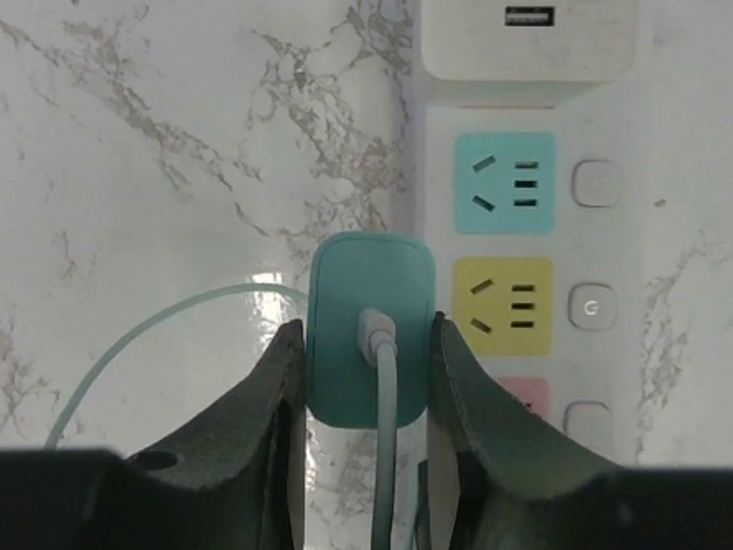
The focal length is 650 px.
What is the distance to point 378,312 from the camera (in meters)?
0.137

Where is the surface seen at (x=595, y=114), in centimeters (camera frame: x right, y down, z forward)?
(7.6, -5.4, 21.2)

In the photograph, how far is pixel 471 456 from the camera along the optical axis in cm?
7.7

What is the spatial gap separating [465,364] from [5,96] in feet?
0.725

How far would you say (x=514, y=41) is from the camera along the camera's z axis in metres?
0.157

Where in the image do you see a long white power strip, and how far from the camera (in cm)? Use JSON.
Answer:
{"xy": [606, 107], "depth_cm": 21.1}

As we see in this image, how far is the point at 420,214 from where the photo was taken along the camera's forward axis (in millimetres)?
246

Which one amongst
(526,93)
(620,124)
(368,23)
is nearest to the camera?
(526,93)

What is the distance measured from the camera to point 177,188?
0.249 meters

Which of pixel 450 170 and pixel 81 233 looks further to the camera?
pixel 81 233

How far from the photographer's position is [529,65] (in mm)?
157

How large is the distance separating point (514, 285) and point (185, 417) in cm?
14.0

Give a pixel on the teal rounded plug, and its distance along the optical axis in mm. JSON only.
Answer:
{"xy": [345, 302], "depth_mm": 138}

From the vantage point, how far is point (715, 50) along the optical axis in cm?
23.7

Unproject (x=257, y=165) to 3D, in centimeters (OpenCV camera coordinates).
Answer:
(-4.1, -4.2, 24.7)

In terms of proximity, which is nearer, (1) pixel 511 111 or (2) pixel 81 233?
(1) pixel 511 111

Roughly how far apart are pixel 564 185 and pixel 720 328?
0.313ft

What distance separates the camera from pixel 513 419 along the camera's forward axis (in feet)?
0.300

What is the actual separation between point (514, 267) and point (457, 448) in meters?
0.143
